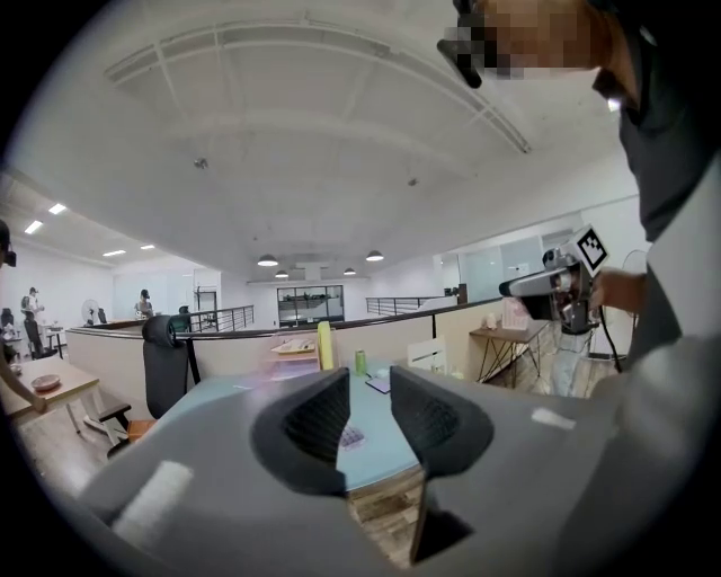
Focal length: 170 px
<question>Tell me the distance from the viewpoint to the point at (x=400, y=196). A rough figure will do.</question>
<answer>~3.9 m</answer>
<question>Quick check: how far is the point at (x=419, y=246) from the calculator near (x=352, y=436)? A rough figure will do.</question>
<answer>~4.8 m</answer>
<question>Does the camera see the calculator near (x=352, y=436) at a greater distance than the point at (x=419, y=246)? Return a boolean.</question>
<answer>false</answer>
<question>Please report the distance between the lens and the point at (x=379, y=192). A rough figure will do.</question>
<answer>~3.7 m</answer>
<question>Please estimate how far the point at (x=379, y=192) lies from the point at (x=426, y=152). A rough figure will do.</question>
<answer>~1.4 m</answer>
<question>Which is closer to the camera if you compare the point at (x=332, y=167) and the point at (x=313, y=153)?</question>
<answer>the point at (x=313, y=153)</answer>
